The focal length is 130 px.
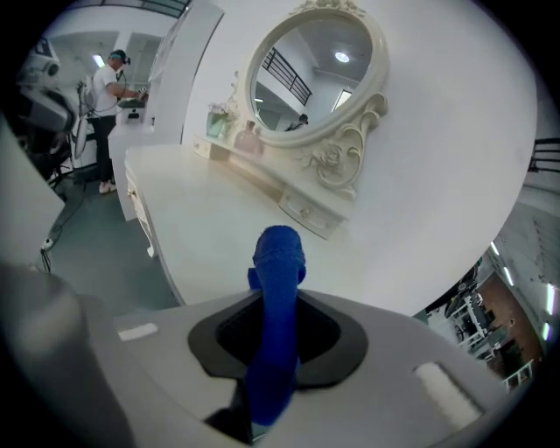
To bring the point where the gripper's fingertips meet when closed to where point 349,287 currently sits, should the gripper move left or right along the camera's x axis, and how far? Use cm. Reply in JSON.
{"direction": "right", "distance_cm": 15.6}

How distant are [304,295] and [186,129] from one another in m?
1.340

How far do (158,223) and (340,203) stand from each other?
44.1cm

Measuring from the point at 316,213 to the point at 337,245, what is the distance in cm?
11.2

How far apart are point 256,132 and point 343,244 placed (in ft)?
1.591

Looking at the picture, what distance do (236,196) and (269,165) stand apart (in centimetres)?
13.0

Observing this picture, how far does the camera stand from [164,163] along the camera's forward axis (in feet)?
1.170

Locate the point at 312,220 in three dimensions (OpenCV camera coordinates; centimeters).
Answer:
(8.3, -0.8, 33.0)

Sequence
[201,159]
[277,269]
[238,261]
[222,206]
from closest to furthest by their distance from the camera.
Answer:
[277,269], [238,261], [222,206], [201,159]

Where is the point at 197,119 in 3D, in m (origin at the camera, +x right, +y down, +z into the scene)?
(-0.588, -0.738, 0.707)

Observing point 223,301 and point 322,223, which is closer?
point 223,301

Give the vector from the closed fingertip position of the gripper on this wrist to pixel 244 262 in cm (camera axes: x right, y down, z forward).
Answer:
(-5.2, 1.2, 10.5)

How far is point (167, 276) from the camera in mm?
140

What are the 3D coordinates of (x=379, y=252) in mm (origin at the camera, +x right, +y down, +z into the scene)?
(327, 97, 372)

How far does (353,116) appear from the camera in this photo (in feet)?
0.922

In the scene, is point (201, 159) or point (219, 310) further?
point (201, 159)

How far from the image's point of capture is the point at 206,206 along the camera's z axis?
0.908 feet

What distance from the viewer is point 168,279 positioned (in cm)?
13.8

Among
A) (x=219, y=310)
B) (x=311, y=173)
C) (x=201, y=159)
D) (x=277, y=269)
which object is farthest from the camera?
(x=201, y=159)

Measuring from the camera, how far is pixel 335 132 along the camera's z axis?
0.325 meters

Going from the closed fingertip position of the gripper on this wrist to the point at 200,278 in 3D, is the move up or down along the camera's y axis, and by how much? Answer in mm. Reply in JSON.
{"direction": "down", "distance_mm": 24}

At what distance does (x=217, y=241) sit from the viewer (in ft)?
0.719

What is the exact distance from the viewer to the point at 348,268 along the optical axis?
0.961 ft

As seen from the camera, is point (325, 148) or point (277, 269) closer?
point (277, 269)

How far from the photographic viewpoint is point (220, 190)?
351 mm

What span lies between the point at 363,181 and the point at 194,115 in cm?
116.6

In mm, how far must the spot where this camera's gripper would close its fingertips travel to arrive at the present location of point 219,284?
103
